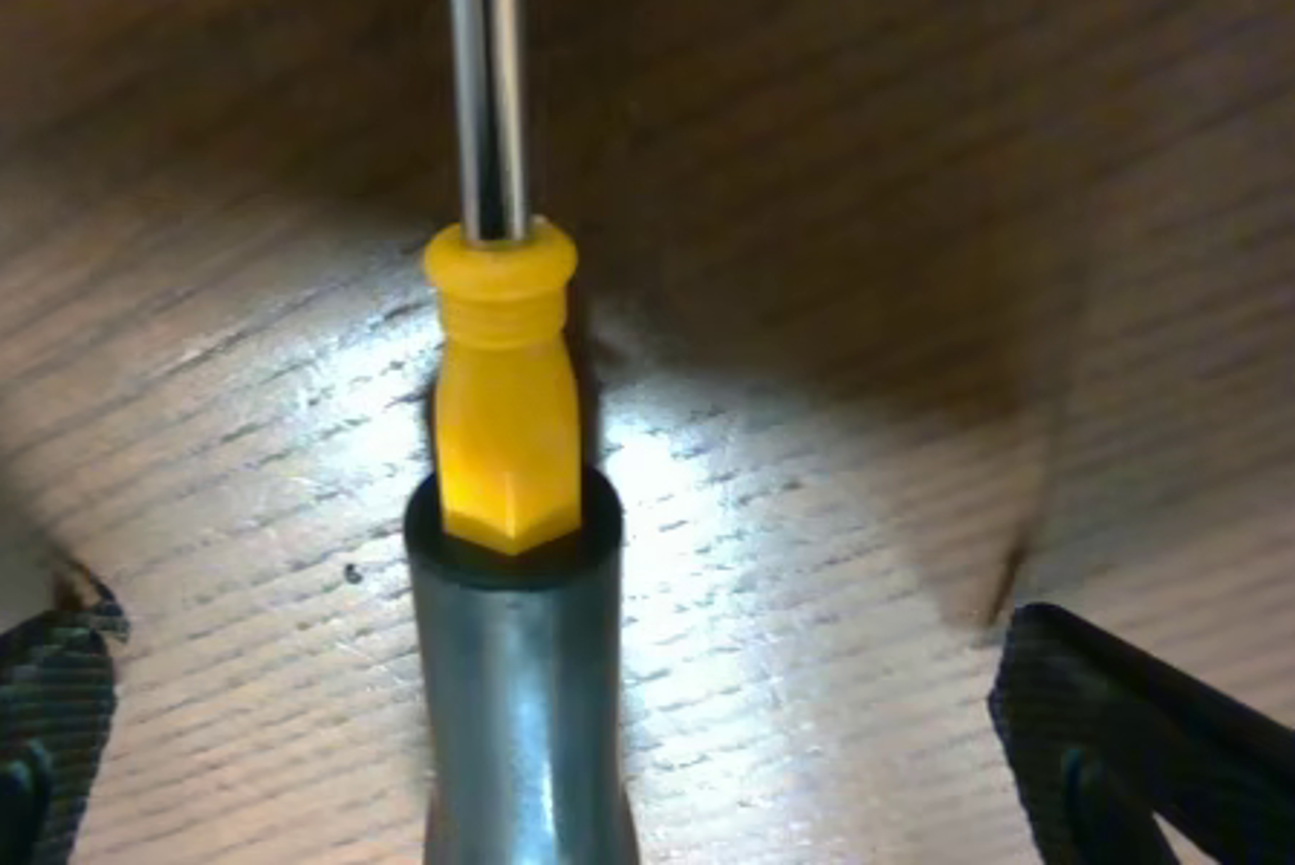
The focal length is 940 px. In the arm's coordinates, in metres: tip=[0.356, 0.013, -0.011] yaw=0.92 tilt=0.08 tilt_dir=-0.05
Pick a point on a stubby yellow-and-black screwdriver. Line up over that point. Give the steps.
Stubby yellow-and-black screwdriver: at (515, 516)
Spot straight below the gripper: (541, 684)
Error right in the image ≈ -0.002 m
Error up in the image ≈ 0.031 m
Image right, in the arm's axes = (cos(yaw), sin(yaw)) = (cos(0.92), sin(0.92)) = (0.606, 0.796)
Image up, in the arm's axes = (-sin(yaw), cos(yaw)) = (-0.796, 0.606)
Move = error right × image right + error up × image up = -0.002 × (0.606, 0.796) + 0.031 × (-0.796, 0.606) = (-0.026, 0.017) m
Goal = tip + move = (0.356, 0.013) + (-0.026, 0.017) = (0.330, 0.030) m
Length of the move = √((-0.026)² + 0.017²) = 0.031 m
Lined up to begin with (within 0.02 m)? 0.031 ≥ 0.02, so no
